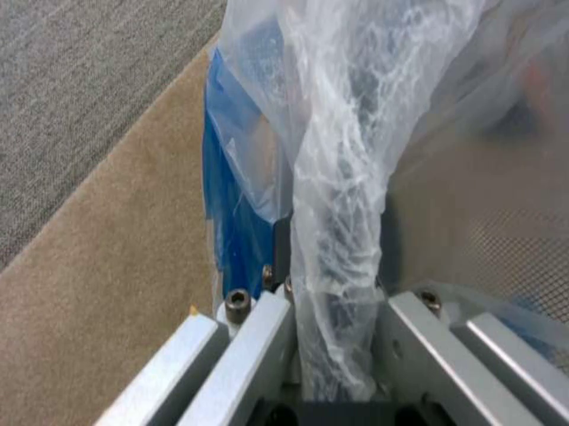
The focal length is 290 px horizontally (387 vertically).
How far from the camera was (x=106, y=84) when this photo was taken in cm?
48.4

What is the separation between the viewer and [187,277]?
1.277ft

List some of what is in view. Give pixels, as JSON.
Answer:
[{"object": "liner", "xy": [337, 236]}]

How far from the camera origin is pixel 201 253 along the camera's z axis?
0.40m

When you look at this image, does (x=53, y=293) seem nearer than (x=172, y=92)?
Yes

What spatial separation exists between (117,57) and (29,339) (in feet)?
1.19

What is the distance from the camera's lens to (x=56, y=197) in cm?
41.2

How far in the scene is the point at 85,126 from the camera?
454mm

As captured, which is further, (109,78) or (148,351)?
(109,78)

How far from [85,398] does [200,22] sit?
19.52 inches

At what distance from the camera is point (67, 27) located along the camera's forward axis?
519mm

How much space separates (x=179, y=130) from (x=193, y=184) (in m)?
0.08

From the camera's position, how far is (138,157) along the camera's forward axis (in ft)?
1.45

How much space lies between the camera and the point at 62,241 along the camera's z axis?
0.39 meters

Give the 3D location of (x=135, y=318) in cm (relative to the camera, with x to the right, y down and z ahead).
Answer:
(-18.7, 9.8, 36.6)

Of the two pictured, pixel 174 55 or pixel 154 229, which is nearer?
pixel 154 229

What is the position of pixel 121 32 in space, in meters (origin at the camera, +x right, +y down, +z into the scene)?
(-0.297, -0.256, 0.527)

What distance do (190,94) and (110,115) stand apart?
0.425 feet
